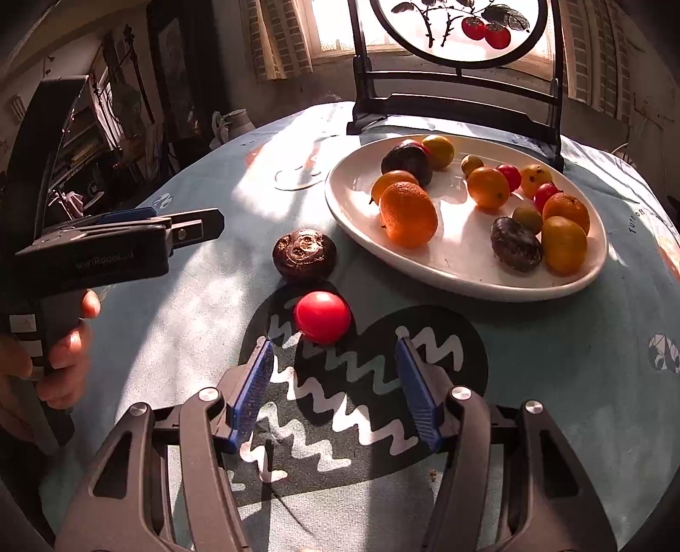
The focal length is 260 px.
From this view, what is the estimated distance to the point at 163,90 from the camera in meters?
1.137

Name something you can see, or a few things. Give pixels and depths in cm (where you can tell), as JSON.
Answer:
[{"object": "small round red tomato", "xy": [324, 317], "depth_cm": 13.6}, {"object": "dark brown wrinkled fruit", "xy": [304, 256], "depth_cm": 17.1}, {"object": "white oval ceramic plate", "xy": [449, 272]}]

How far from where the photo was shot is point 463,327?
13.7 centimetres

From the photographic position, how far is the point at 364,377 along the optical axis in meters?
0.131

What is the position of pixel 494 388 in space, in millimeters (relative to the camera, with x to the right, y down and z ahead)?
(82, 58, 109)

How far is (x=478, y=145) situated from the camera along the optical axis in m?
0.257

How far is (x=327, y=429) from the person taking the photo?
0.376ft

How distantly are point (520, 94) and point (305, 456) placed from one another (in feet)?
1.646

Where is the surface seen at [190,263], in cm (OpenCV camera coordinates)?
(-13.6, -1.3, 21.6)

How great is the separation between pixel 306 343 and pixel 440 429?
10.0cm

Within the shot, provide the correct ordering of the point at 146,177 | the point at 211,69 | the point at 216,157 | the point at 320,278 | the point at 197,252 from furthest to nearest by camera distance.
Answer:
the point at 146,177 > the point at 211,69 > the point at 216,157 > the point at 197,252 > the point at 320,278

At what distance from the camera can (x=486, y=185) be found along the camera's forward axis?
0.182 meters

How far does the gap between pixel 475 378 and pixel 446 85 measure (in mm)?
1049

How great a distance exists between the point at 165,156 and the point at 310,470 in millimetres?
2086

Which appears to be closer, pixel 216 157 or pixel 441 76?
pixel 441 76

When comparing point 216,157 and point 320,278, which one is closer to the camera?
point 320,278

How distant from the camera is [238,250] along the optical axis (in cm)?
21.8

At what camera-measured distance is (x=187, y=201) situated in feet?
1.000
